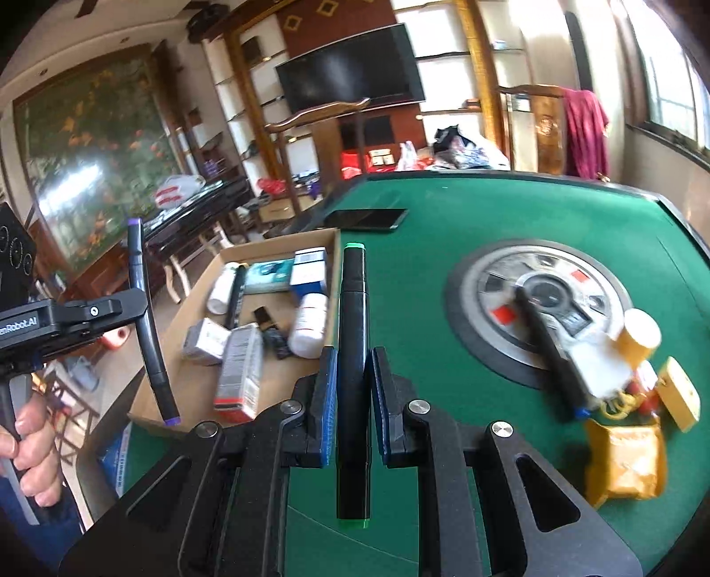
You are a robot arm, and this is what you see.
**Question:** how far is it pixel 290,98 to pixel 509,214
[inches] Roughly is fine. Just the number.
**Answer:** 94

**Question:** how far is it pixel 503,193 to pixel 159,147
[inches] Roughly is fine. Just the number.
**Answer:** 130

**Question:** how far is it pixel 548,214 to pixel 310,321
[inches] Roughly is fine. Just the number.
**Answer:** 16

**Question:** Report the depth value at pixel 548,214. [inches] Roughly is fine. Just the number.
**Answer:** 14

